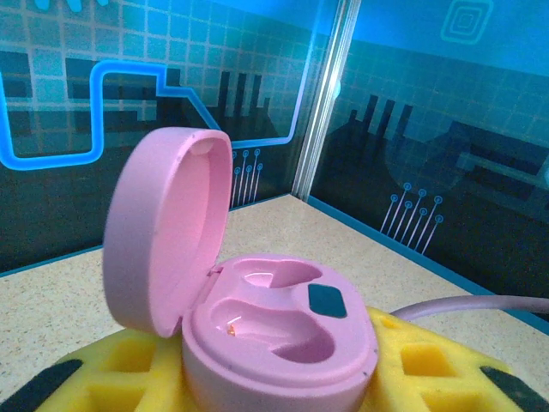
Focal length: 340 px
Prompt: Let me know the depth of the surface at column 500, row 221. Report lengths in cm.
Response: approximately 65.5 cm

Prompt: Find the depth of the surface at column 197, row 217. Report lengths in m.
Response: approximately 0.089 m

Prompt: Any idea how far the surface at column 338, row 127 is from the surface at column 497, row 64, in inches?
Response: approximately 14.0 in

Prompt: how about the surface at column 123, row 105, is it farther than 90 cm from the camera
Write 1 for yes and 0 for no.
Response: 0

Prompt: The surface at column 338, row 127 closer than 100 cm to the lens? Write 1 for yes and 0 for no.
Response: 1

